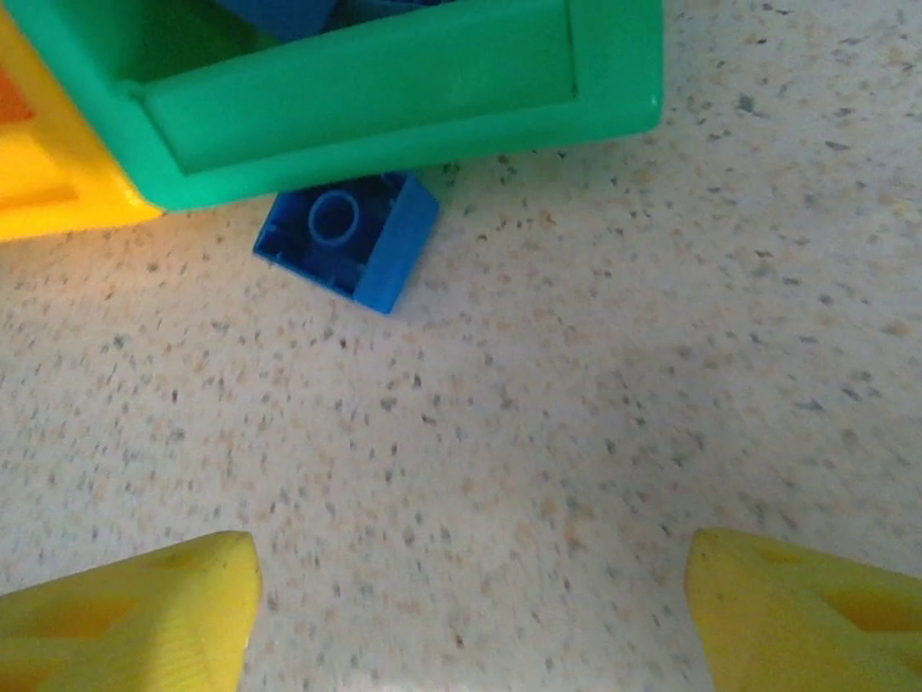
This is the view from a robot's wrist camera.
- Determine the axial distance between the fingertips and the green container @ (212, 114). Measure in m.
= 0.061
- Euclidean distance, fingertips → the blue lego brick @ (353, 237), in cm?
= 7.6
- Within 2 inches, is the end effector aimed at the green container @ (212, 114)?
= No.
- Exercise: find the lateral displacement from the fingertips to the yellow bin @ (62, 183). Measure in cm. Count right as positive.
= -10.2
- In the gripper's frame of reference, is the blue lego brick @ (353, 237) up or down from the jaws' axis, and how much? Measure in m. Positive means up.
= 0.038
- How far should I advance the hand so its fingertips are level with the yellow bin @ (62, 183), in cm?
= 7.5
